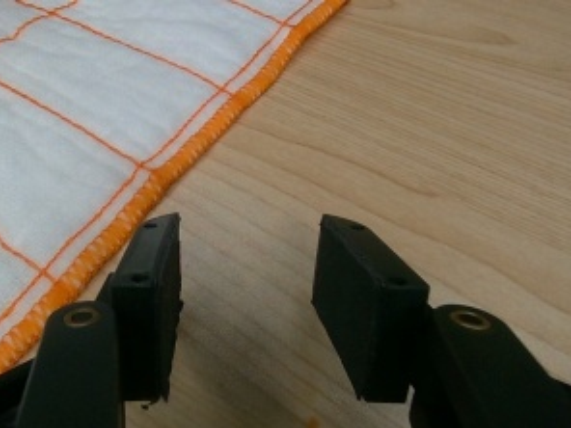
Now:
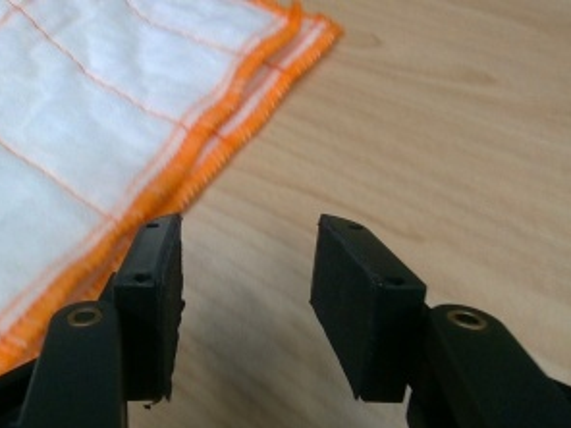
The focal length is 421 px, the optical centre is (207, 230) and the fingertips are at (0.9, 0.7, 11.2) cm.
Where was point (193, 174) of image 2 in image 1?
[203, 130]
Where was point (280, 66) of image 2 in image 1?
[291, 23]
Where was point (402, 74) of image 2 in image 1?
[416, 35]
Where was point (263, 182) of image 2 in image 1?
[272, 138]
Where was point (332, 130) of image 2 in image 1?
[343, 88]
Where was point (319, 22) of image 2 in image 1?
out of view
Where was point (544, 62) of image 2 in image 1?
[565, 22]
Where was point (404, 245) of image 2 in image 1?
[415, 200]
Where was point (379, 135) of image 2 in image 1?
[391, 94]
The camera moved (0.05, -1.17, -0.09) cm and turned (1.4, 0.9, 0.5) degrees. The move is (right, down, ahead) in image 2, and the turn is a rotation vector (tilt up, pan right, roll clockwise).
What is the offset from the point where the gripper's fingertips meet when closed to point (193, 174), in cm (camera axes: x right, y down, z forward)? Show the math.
Match in image 1: (203, 130)
Lens distortion: small
Corrected for the turn = (203, 130) rotated by (-1.4, -0.9, -0.5) degrees = (196, 141)
Disparity in y = 141 − 174 = -33 px
Pixels from centre = 141 − 230 = -89 px
Depth = (focal length × move down − pixels from centre × move ahead) ÷ disparity = (421 × (-1.17) − (-89) × (-0.09)) ÷ (-33) = (-492.57 − 8.01) ÷ (-33) = -500.58 ÷ (-33) = 15.2 cm
Right of the camera = (x − centre x) × depth ÷ focal length = (193 − 207) × 15.2 ÷ 421 = -0.5 cm
Down from the camera = (y − centre y) × depth ÷ focal length = (174 − 230) × 15.2 ÷ 421 = -2.0 cm
Offset = (right, down, depth) − fingertips = (-0.5, -2.0, 15.2) − (0.9, 0.7, 11.2) = (-1.4, -2.7, 4.0) cm
If I closed now, would that point be between the fingertips? no
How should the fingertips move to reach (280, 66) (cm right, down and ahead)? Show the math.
Match in image 1: (291, 23)
Lens distortion: small
Corrected for the turn = (291, 23) rotated by (-1.4, -0.9, -0.5) degrees = (281, 36)
Disparity in y = 36 − 66 = -30 px
Pixels from centre = 36 − 230 = -194 px
Depth = (focal length × move down − pixels from centre × move ahead) ÷ disparity = (421 × (-1.17) − (-194) × (-0.09)) ÷ (-30) = (-492.57 − 17.46) ÷ (-30) = -510.03 ÷ (-30) = 17.0 cm
Right of the camera = (x − centre x) × depth ÷ focal length = (280 − 207) × 17.0 ÷ 421 = 2.9 cm
Down from the camera = (y − centre y) × depth ÷ focal length = (66 − 230) × 17.0 ÷ 421 = -6.6 cm
Offset = (right, down, depth) − fingertips = (2.9, -6.6, 17.0) − (0.9, 0.7, 11.2) = (2.0, -7.3, 5.8) cm
If I closed now, would that point be between the fingertips? no
